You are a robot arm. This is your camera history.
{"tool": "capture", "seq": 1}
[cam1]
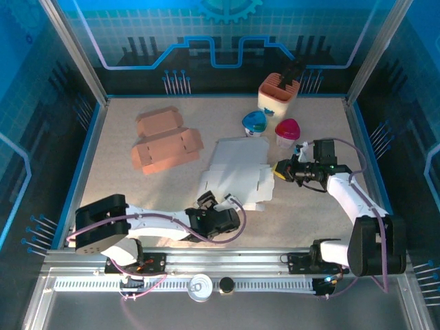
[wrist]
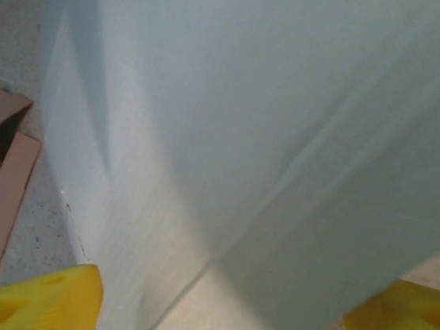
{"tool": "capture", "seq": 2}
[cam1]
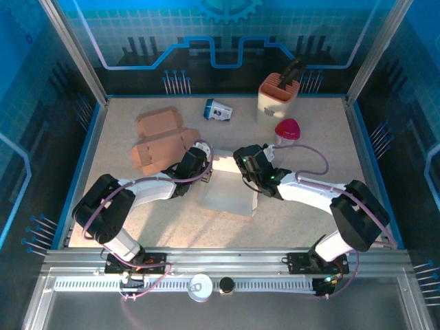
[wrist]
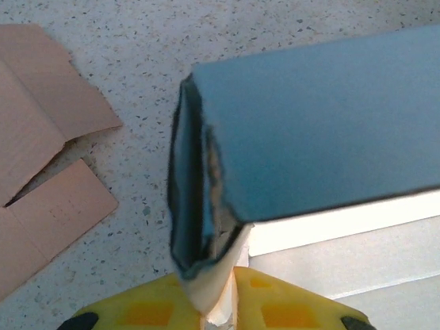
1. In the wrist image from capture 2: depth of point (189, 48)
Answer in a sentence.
The camera is separated from point (189, 48) by 21.4 centimeters.
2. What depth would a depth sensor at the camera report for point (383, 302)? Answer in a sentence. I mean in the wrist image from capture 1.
The range from the camera to point (383, 302) is 6.9 centimeters.
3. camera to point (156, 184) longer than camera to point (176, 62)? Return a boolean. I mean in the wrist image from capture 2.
false
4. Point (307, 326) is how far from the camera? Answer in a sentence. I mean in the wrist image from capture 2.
The distance between the lens and point (307, 326) is 6.4 centimeters.
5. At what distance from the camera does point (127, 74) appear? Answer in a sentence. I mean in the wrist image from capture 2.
From where the picture was taken, point (127, 74) is about 20.5 centimeters away.
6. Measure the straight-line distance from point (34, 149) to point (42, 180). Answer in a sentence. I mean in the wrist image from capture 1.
Measured point to point, point (34, 149) and point (42, 180) are 3.5 centimeters apart.
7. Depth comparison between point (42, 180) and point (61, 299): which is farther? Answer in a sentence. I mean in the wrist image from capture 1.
Looking at point (42, 180) and point (61, 299), the one further back is point (42, 180).
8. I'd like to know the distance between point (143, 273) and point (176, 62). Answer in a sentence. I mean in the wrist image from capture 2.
Measured in 3D, the distance from point (143, 273) to point (176, 62) is 13.5 centimeters.
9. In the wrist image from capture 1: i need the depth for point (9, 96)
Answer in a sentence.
The depth of point (9, 96) is 30.3 centimeters.
